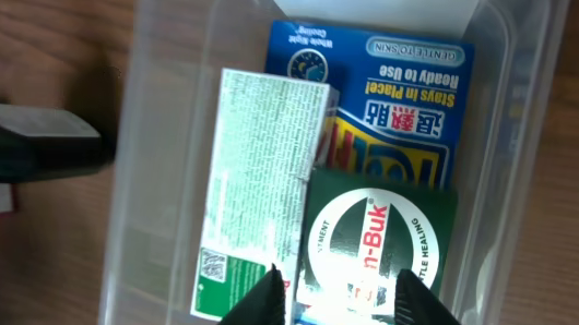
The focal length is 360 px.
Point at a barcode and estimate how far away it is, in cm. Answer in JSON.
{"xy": [213, 262], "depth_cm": 16.0}
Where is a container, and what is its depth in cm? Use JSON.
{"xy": [208, 13], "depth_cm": 21.9}
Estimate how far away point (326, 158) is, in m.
0.174
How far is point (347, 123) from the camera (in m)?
0.171
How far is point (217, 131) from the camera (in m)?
0.156
